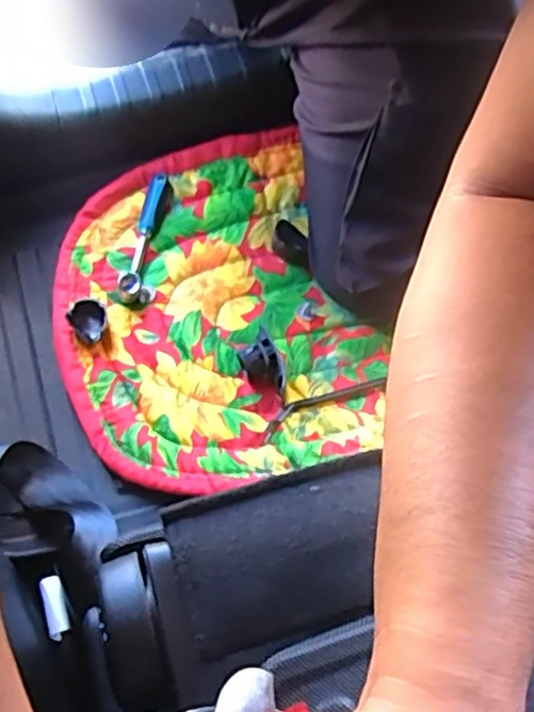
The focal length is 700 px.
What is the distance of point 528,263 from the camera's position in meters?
0.304

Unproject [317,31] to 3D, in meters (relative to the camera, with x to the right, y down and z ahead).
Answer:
(0.036, -0.245, 0.561)

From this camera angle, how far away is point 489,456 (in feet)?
0.832

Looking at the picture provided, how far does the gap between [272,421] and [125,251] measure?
0.225 metres

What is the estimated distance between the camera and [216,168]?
732 mm

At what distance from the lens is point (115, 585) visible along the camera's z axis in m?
0.396

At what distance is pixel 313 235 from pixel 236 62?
197 millimetres

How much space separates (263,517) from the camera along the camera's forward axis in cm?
41.3

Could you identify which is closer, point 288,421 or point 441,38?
point 441,38

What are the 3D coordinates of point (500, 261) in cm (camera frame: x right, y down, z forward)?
(9.7, -3.9, 30.8)

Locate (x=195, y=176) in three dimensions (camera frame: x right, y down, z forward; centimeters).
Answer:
(-7.4, -18.2, 72.7)

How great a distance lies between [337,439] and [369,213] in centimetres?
18.9

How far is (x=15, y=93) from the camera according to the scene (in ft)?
2.087

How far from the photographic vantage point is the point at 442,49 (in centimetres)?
51.4

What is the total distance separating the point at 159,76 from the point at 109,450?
369mm

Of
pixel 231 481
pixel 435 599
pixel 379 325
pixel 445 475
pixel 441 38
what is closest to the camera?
pixel 435 599

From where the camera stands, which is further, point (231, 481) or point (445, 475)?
point (231, 481)

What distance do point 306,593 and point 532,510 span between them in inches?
7.07

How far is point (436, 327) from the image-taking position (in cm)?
30.6

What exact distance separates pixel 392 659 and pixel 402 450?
85 mm

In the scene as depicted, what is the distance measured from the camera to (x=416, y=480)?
259mm

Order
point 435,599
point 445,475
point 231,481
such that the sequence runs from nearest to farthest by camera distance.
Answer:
point 435,599 → point 445,475 → point 231,481

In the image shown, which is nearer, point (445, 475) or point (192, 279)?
point (445, 475)
